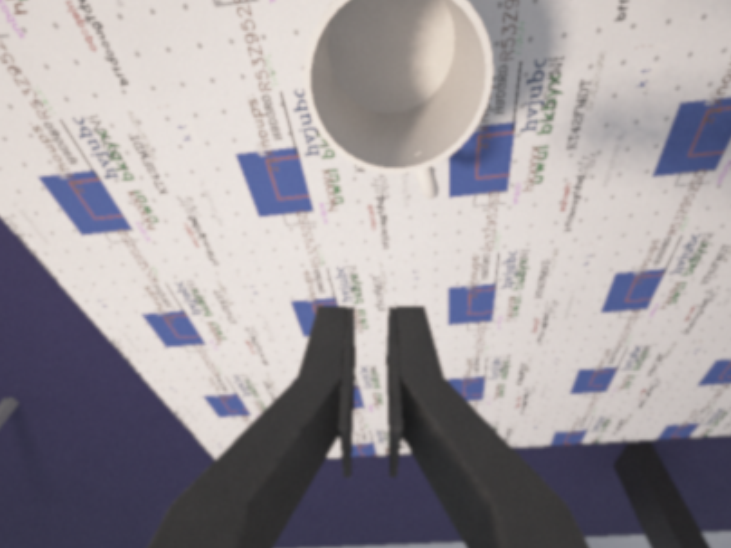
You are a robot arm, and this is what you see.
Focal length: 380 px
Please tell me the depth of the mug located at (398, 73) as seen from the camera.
23.5cm
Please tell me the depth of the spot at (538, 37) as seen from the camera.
22.2cm
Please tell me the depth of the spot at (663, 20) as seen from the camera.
21.5cm
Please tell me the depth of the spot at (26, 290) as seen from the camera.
152.2cm
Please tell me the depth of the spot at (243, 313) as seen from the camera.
39.4cm
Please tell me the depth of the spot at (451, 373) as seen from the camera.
46.0cm
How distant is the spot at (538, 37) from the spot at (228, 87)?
19.8cm
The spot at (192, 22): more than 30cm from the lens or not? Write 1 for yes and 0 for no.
0
